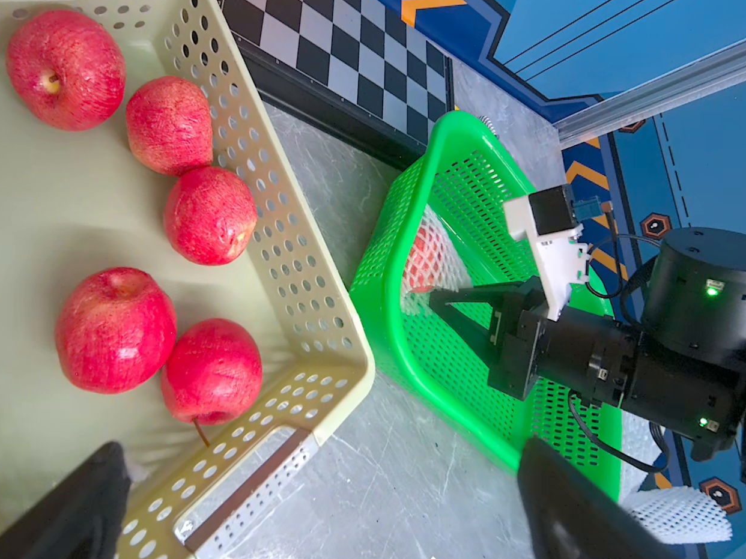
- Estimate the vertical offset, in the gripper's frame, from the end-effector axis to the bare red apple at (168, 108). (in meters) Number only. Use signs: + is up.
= 0.040
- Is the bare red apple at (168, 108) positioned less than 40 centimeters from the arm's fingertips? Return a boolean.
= true
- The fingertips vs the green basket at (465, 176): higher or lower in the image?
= lower
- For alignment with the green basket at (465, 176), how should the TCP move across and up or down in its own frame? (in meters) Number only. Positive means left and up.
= [-0.154, -0.061]
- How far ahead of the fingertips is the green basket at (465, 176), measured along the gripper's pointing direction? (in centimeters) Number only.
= 36.4
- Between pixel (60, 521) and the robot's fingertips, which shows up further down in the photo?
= pixel (60, 521)
